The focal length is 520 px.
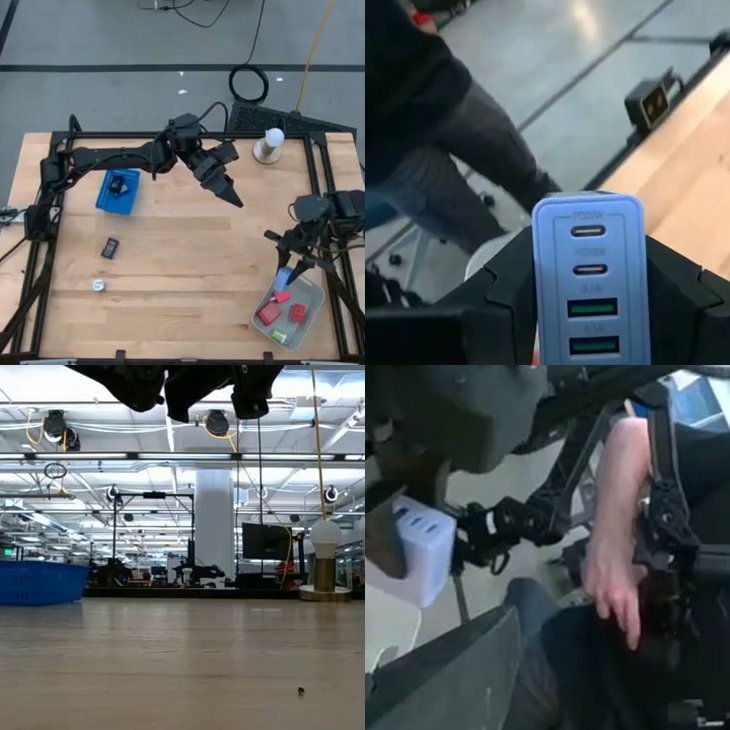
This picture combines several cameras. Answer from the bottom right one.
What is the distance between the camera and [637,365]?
1.679 ft

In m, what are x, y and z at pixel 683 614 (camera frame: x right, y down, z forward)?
(0.201, 0.099, 0.753)

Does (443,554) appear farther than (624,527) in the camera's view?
No

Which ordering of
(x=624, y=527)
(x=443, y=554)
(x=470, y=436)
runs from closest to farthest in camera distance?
(x=470, y=436), (x=443, y=554), (x=624, y=527)

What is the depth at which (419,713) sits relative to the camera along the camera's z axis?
7.5 centimetres

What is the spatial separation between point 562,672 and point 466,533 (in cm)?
31.6

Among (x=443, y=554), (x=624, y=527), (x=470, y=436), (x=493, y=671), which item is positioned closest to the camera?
(x=493, y=671)

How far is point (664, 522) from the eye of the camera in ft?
2.266

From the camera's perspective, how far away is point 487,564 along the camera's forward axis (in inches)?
33.38

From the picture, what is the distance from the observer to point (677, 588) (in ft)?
2.377

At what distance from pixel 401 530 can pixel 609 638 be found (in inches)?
25.62

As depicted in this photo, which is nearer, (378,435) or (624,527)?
(378,435)

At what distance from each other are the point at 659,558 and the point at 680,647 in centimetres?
15.8

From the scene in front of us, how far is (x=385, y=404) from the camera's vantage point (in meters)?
0.235

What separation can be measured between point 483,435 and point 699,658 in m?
0.647

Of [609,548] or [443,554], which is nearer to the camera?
[443,554]

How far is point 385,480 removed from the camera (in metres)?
0.263

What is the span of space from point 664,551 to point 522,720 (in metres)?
0.470

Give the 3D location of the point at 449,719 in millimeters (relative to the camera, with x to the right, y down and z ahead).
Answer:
(-14, 26, 83)

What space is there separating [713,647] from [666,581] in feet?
0.442

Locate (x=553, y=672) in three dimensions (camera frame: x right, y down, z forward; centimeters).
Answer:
(1.4, 22.5, 96.5)

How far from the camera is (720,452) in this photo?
0.814 m

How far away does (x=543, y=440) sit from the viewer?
22.87 inches
